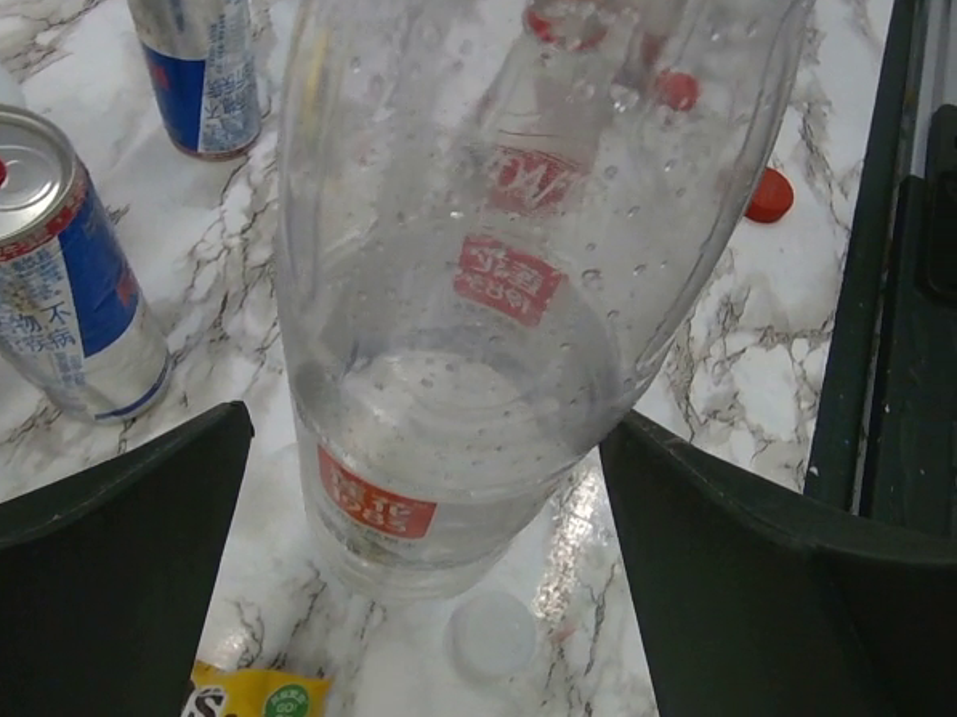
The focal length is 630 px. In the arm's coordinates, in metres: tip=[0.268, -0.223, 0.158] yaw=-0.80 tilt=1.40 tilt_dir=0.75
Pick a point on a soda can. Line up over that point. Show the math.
Soda can: at (29, 260)
Where the gripper would land: (386, 545)
Error right in the image ~ -0.107 m
Error up in the image ~ 0.046 m
Image right, in the arm's axes = (cos(yaw), sin(yaw)) = (cos(-0.80), sin(-0.80)) = (0.697, -0.717)
Image up, in the arm's axes = (-sin(yaw), cos(yaw)) = (0.717, 0.697)
Move = error right * image right + error up * image up = -0.107 * (0.697, -0.717) + 0.046 * (0.717, 0.697) = (-0.042, 0.109) m
New position = tip + move = (0.268, -0.223) + (-0.042, 0.109) = (0.226, -0.114) m
Distance to move = sqrt((-0.042)**2 + 0.109**2) = 0.117 m
Lined up already (within 0.02 m)? 0.117 >= 0.02, so no
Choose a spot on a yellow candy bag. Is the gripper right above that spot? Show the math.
Yellow candy bag: at (249, 692)
Where the gripper would land: (386, 545)
Error right in the image ~ -0.046 m
Error up in the image ~ -0.056 m
Image right, in the arm's axes = (cos(yaw), sin(yaw)) = (cos(-0.80), sin(-0.80)) = (0.697, -0.717)
Image up, in the arm's axes = (-sin(yaw), cos(yaw)) = (0.717, 0.697)
Move = error right * image right + error up * image up = -0.046 * (0.697, -0.717) + (-0.056) * (0.717, 0.697) = (-0.072, -0.006) m
New position = tip + move = (0.268, -0.223) + (-0.072, -0.006) = (0.196, -0.229) m
Distance to move = sqrt((-0.072)**2 + (-0.006)**2) = 0.072 m
Lined up (within 0.02 m)? 0.072 >= 0.02, so no
